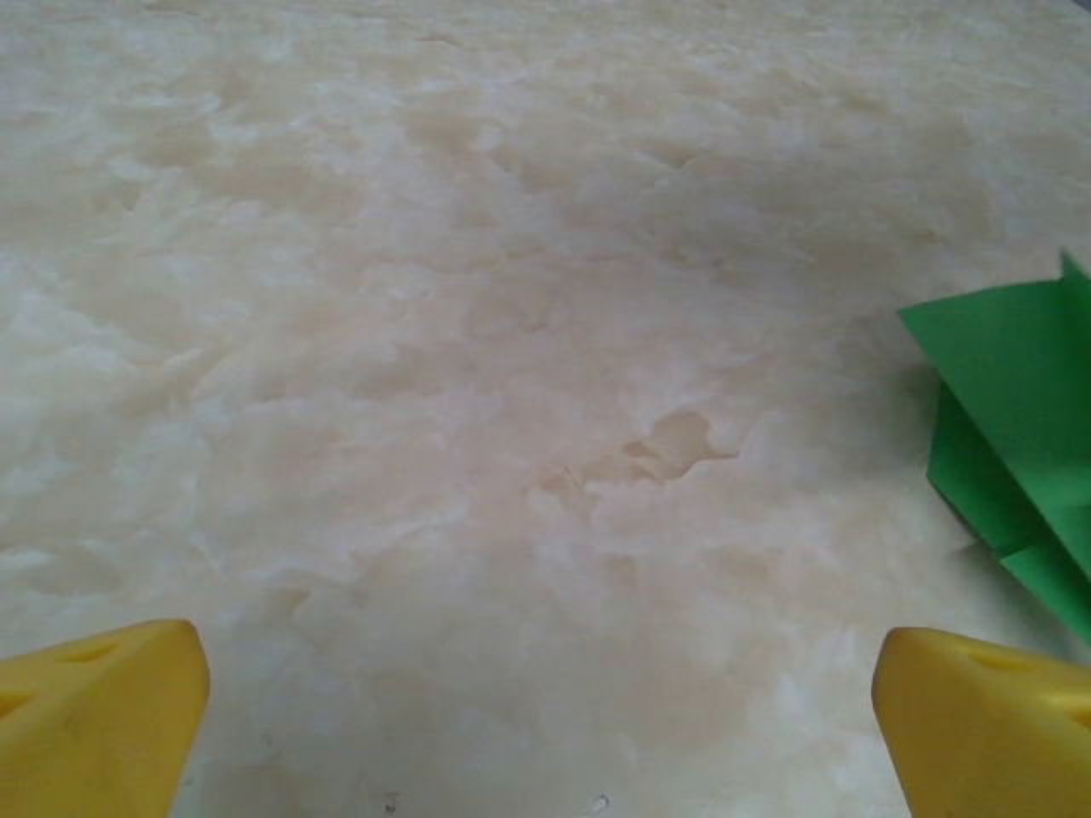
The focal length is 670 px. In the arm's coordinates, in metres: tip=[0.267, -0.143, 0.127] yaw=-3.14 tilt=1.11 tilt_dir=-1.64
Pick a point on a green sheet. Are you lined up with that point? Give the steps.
Green sheet: pixel (1010, 348)
Spot straight below the gripper: (473, 787)
Offset right in the image ≈ 0.186 m
Offset up in the image ≈ 0.143 m
Image right, in the arm's axes = (cos(yaw), sin(yaw)) = (cos(-3.14), sin(-3.14)) = (-1.000, -0.002)
Image up, in the arm's axes = (-sin(yaw), cos(yaw)) = (0.002, -1.000)
Move = offset right × image right + offset up × image up = 0.186 × (-1.000, -0.002) + 0.143 × (0.002, -1.000) = (-0.186, -0.143) m
New position = tip + move = (0.267, -0.143) + (-0.186, -0.143) = (0.081, -0.286) m
Distance to move = √((-0.186)² + (-0.143)²) = 0.235 m
Lined up (within 0.02 m)? 0.235 ≥ 0.02, so no
